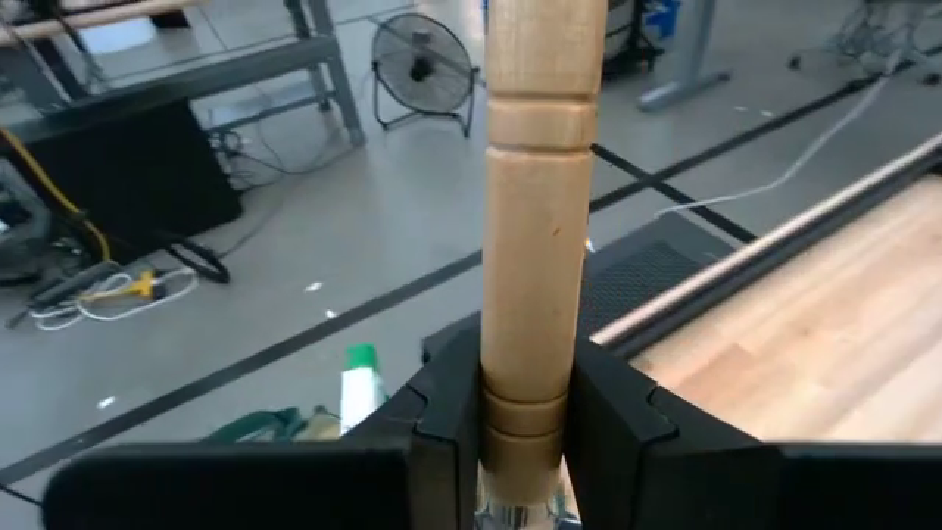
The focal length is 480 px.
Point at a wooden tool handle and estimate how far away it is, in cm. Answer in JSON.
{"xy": [548, 31], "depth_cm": 6.4}
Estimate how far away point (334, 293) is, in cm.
178.3
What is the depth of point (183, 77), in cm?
198.1
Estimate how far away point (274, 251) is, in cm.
200.5
